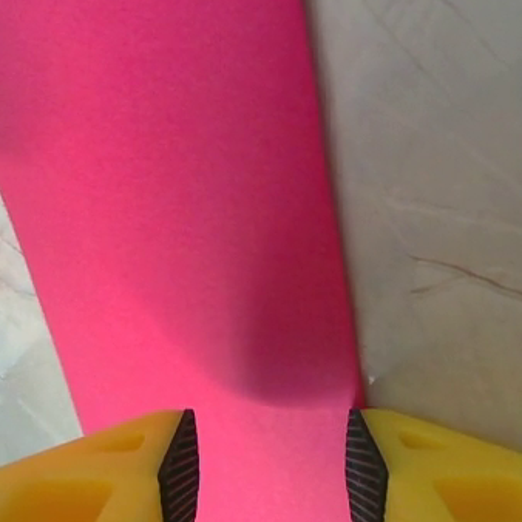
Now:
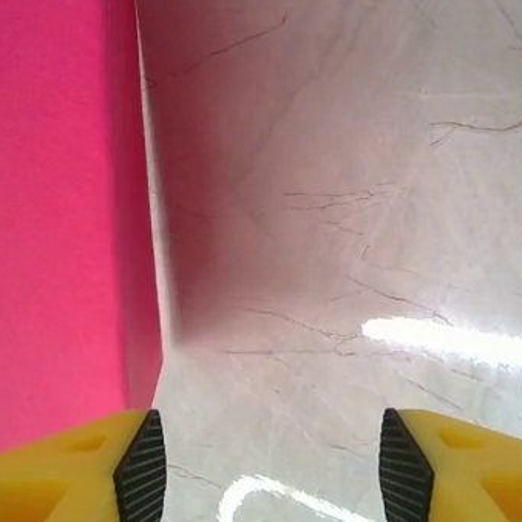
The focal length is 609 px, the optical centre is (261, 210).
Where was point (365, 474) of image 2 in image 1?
out of view
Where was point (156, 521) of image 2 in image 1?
on the gripper
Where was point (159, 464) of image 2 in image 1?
on the gripper
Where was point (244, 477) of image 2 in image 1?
out of view
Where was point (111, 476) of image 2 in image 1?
on the gripper
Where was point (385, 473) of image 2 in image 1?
on the gripper
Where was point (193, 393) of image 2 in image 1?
hidden
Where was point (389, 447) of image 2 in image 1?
on the gripper
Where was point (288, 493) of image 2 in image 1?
out of view
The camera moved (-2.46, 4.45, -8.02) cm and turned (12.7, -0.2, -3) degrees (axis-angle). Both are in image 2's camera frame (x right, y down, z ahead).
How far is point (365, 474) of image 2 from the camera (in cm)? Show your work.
Match in image 1: out of view, so can't triangulate
Estimated depth ≈ 19.3 cm
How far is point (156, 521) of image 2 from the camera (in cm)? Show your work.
Match in image 1: it moves with the camera, so can't triangulate
Estimated depth ≈ 8.9 cm
